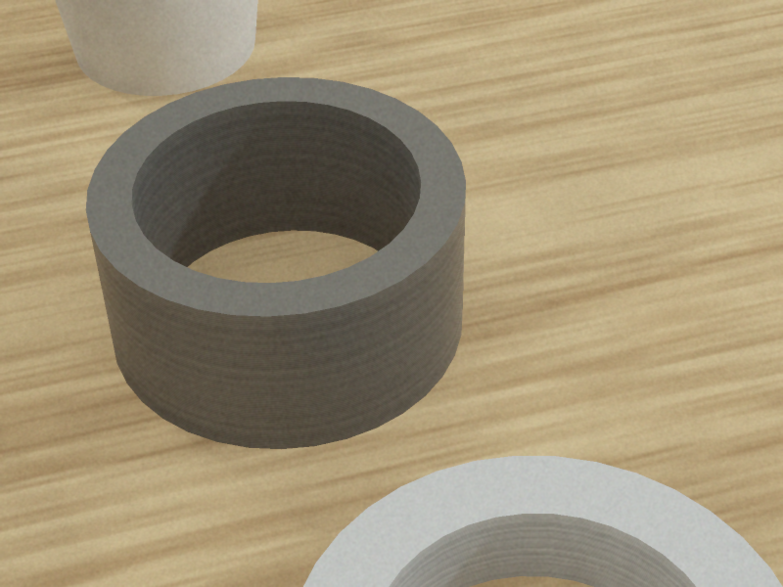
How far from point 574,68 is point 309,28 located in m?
0.097

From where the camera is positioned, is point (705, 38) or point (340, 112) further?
point (705, 38)

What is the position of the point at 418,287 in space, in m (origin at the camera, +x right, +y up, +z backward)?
(0.007, 0.002, -0.363)

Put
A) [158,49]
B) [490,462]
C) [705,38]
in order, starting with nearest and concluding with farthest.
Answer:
[490,462] → [158,49] → [705,38]

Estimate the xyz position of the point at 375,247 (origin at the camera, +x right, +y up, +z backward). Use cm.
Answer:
(-0.5, 1.4, -43.7)

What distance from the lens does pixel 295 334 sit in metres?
0.352

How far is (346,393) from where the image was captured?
371 millimetres

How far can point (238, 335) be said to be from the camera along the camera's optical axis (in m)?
0.352

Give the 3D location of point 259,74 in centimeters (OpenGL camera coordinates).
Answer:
(-4.6, 7.6, -50.5)

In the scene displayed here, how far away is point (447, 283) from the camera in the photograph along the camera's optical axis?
14.87 inches

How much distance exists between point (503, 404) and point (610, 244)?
74mm

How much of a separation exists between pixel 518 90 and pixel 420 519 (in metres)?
0.207

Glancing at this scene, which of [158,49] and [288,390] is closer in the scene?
[288,390]

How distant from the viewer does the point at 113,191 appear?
15.08 inches

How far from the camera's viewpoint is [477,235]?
0.441m

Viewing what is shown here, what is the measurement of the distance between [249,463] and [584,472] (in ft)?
0.293

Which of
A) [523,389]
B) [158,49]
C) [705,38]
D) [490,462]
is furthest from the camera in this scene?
[705,38]

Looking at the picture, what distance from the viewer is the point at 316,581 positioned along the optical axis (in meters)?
0.320

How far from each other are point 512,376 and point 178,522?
0.325 feet

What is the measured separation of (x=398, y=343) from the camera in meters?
0.370

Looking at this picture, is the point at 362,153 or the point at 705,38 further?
the point at 705,38

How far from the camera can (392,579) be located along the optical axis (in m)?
0.320

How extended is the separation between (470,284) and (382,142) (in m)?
0.051
